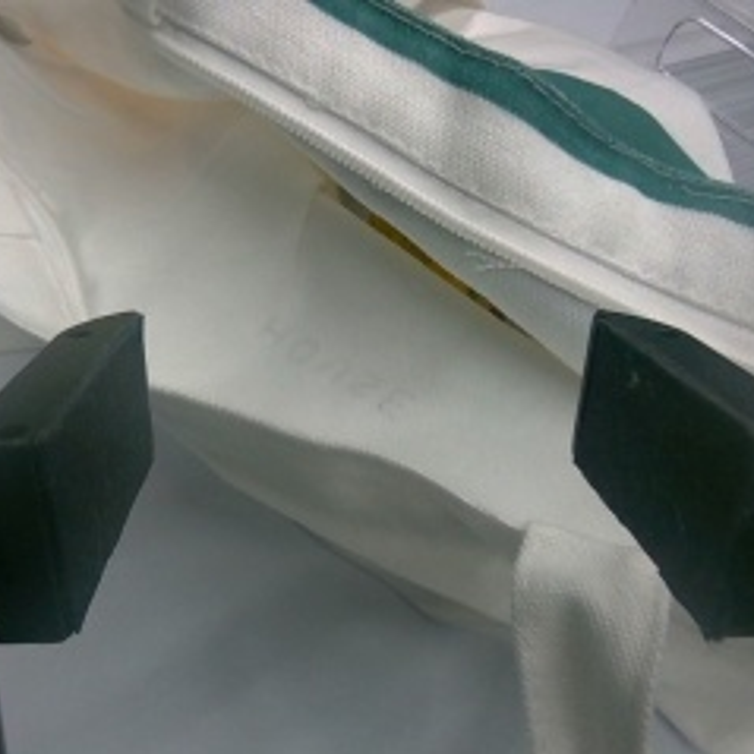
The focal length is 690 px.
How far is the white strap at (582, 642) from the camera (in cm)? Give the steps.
Physical size ≈ 1.9 cm
Endpoints: (514, 637), (662, 648)
Size in the image = √((662 - 514)² + (648 - 637)²) = 148 px
Depth = focal length × physical size / size in the image = 690 × 1.9 / 148 = 8.9 cm
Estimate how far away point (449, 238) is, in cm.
15.3
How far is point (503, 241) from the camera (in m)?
0.143
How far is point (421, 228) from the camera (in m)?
0.155
